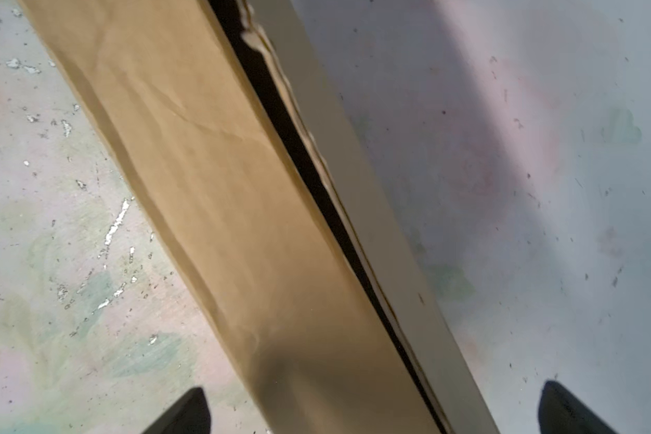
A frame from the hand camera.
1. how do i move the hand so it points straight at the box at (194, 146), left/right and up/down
Left 51 millimetres and up 54 millimetres
